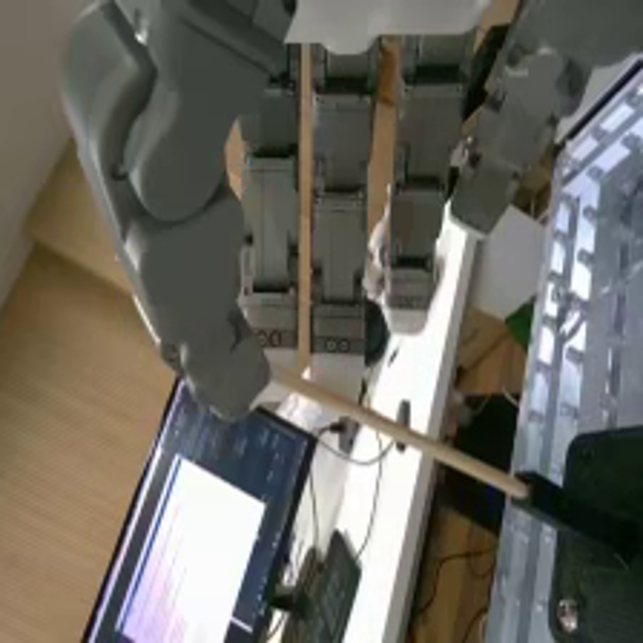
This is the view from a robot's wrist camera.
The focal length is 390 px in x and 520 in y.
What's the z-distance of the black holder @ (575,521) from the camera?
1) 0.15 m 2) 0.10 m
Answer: 1
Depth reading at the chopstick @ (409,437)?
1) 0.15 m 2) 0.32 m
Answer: 1
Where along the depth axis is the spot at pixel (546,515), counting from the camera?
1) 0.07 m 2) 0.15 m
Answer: 2
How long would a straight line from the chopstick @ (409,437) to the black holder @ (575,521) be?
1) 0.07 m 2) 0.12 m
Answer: 1
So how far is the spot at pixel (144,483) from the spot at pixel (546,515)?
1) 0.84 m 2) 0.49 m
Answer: 1
